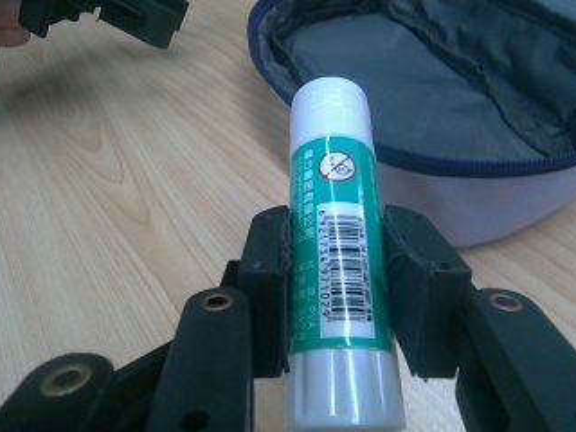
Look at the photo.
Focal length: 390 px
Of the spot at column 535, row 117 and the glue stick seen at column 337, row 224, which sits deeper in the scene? The spot at column 535, row 117
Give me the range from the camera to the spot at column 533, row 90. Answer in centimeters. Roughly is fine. 20 centimeters
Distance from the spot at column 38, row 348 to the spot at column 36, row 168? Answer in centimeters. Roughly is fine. 12 centimeters
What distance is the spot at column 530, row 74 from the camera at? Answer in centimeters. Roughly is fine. 20 centimeters
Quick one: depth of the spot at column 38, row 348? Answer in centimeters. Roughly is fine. 17 centimeters
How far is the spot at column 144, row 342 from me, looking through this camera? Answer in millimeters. 162 millimeters
